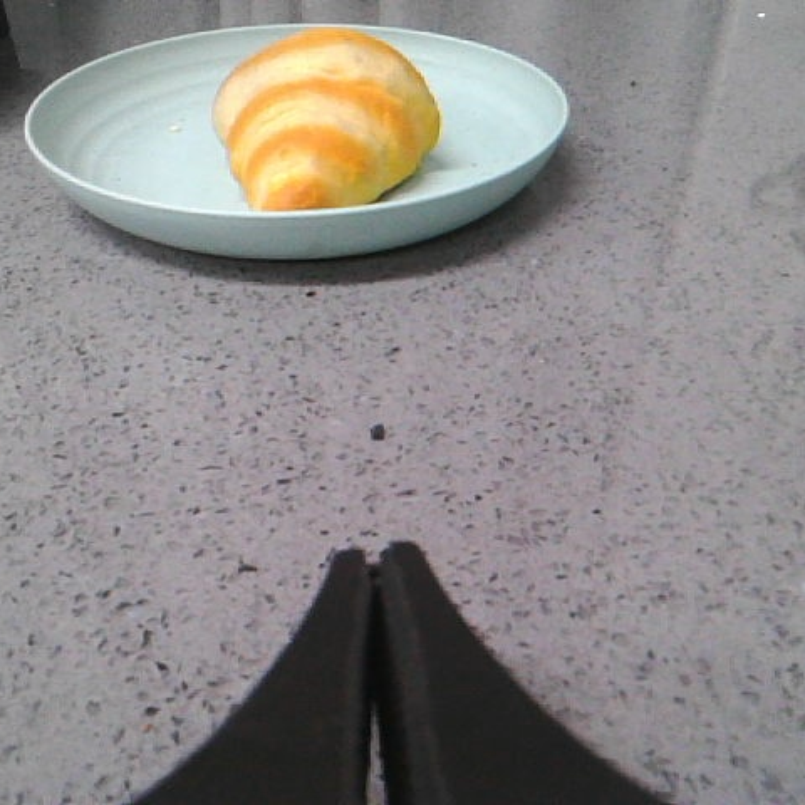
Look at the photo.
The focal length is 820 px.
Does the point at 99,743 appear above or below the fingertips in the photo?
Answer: below
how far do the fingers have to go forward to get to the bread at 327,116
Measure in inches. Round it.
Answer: 8in
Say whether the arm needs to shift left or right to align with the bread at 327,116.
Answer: left
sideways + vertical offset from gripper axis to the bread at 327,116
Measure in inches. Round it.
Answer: 1in to the left and 2in up
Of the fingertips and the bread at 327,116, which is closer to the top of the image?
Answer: the bread at 327,116
